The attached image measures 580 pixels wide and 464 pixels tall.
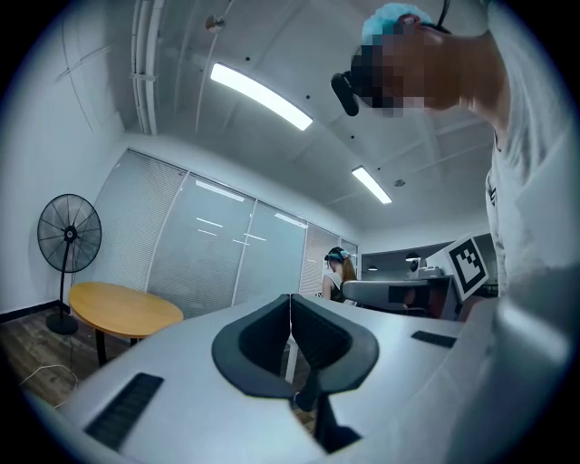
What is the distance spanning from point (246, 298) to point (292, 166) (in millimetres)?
2570

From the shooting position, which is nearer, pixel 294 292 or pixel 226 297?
pixel 226 297

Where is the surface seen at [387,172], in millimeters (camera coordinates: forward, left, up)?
(2575, -2189, 1310)

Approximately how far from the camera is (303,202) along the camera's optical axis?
271.8 cm

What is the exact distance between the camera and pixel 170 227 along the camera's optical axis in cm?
136.3

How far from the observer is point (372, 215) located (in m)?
3.621

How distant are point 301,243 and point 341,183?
70.51 inches

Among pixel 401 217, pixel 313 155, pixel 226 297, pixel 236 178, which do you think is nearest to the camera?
pixel 226 297

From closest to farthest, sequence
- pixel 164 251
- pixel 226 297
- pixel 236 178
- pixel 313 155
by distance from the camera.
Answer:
pixel 164 251 < pixel 226 297 < pixel 236 178 < pixel 313 155

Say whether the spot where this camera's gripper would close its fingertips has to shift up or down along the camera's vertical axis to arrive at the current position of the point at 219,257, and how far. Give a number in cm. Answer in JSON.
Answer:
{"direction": "down", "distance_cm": 30.2}

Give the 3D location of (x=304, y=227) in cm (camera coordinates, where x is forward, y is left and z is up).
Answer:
(258.3, -28.0, 5.2)

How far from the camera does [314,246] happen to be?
264.0 cm

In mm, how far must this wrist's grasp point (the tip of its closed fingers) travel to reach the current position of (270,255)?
2013

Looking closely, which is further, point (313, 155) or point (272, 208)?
point (313, 155)

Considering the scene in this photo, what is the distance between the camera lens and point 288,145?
2.361 meters

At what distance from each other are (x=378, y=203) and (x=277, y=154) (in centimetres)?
290.3

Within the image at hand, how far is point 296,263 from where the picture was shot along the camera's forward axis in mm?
2315

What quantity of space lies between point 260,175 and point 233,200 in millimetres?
707

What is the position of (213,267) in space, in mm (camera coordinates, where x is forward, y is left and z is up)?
(1586, 980, -475)

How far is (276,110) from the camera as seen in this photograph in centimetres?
117.2

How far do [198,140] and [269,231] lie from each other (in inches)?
74.24

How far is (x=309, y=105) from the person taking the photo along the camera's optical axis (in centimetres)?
176.0

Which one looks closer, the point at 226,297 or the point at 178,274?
the point at 178,274

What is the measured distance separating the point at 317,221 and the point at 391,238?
2052mm

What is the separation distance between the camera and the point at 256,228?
2.031 metres

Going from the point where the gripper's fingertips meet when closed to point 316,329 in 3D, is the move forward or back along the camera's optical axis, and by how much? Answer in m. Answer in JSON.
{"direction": "back", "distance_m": 0.031}

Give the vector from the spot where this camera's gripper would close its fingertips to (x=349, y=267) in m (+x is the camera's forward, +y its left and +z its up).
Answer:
(1.026, -0.516, -0.276)
